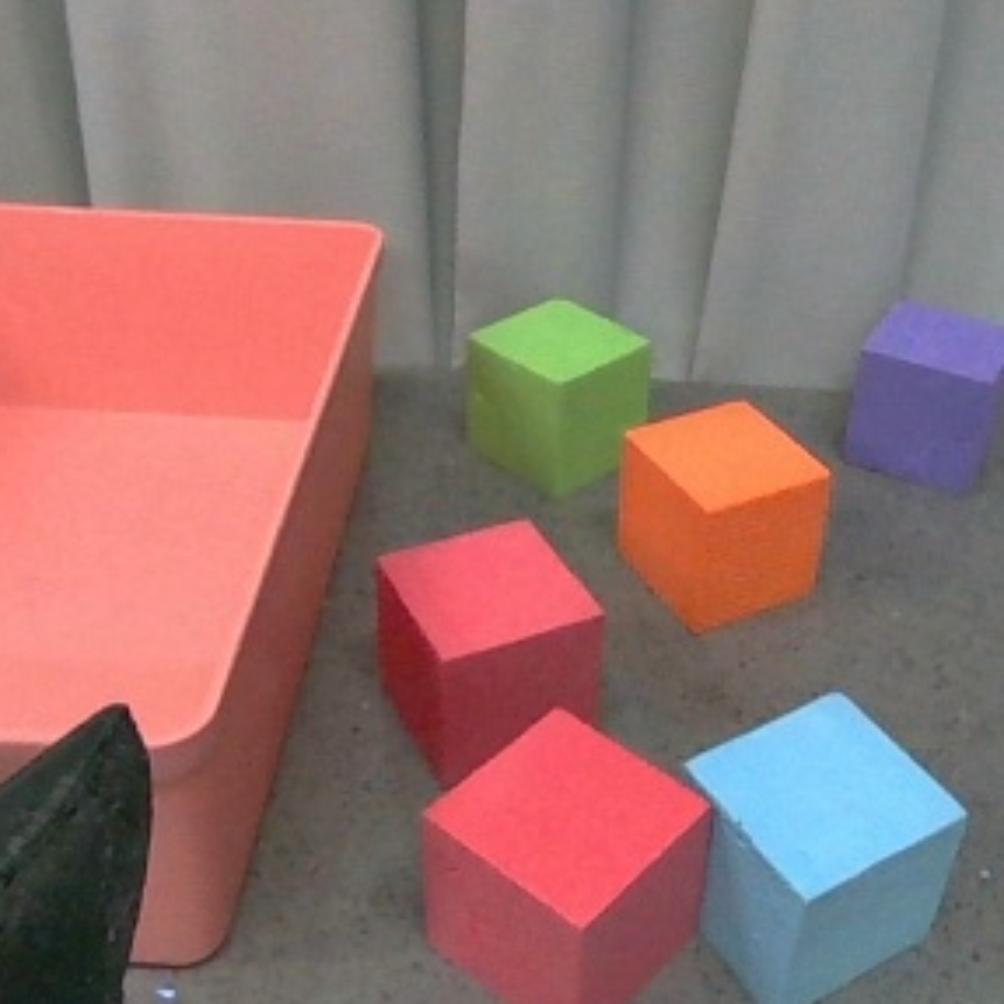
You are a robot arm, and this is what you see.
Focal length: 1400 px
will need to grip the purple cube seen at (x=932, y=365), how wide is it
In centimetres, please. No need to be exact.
7 centimetres wide.
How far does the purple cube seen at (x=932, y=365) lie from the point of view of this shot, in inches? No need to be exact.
Depth: 25 inches.
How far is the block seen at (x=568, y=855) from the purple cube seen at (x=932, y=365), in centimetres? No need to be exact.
Somewhere around 34 centimetres.
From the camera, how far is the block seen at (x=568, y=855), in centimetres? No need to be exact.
38 centimetres from the camera.
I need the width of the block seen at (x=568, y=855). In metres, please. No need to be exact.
About 0.08 metres across.
